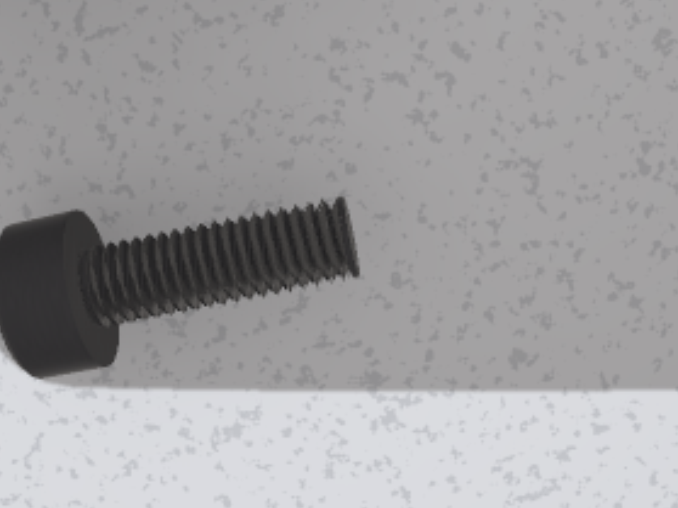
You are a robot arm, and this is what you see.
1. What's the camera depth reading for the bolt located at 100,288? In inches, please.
4.7
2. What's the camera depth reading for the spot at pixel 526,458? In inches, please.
5.5
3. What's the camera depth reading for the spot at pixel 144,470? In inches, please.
5.5
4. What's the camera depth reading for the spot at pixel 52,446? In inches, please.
5.5
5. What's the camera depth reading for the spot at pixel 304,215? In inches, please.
4.8
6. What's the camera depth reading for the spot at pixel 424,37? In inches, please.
4.9
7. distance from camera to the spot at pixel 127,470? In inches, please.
5.5
